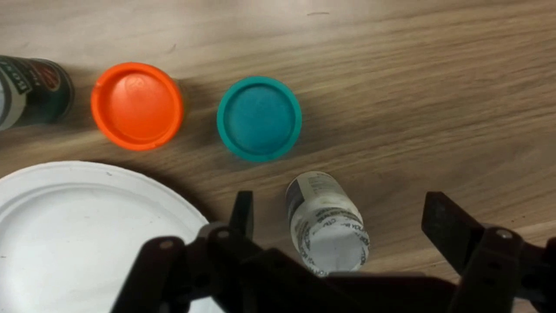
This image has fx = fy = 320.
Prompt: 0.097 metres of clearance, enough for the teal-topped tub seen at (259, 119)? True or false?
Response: true

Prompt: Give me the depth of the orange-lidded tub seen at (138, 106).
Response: 0.19 metres

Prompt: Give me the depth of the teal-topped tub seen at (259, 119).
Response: 0.20 metres

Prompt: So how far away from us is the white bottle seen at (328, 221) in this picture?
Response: 0.18 metres

